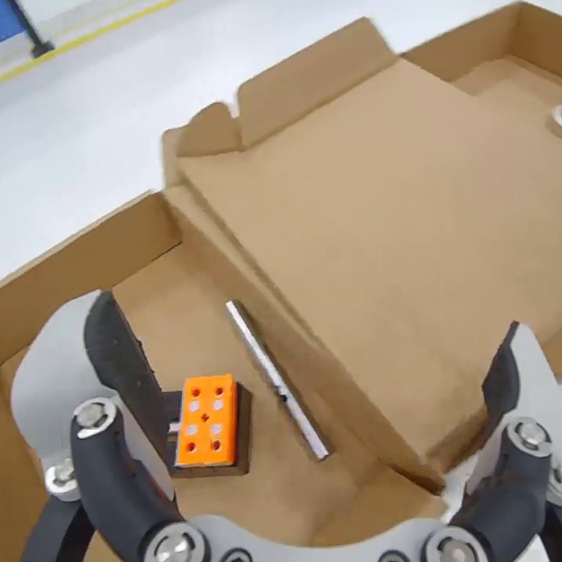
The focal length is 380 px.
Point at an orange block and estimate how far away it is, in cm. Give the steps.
Location: (209, 440)
Opposite edges: (207, 376), (207, 466)
Span in the image = 466 − 376 = 90 px
Actual span ≈ 5.6 cm
Distance from the camera = focal length × actual span ÷ span in the image = 380 × 5.6 ÷ 90 = 23.6 cm
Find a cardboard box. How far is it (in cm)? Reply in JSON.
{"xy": [408, 203], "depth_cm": 30.5}
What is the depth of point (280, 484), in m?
0.261
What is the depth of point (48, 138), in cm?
168.8
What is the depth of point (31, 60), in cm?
210.6
